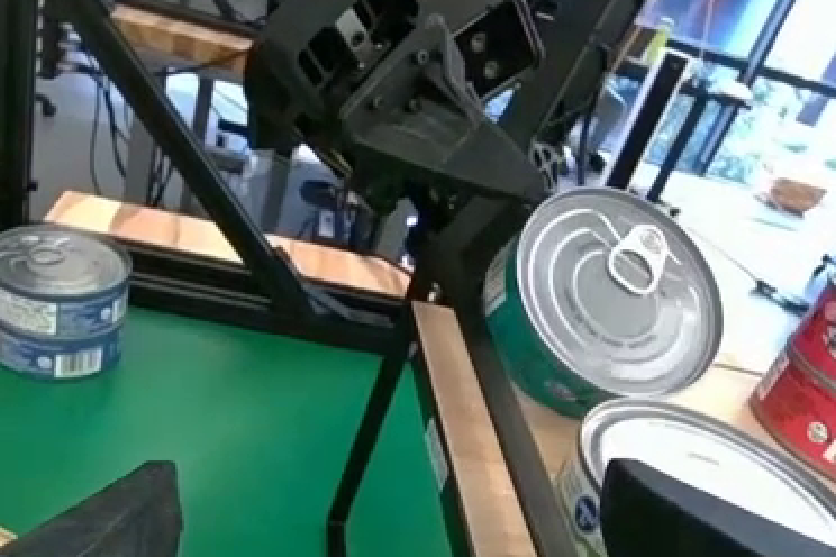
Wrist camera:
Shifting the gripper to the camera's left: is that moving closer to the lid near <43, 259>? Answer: Yes
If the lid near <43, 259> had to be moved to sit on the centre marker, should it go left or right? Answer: Right
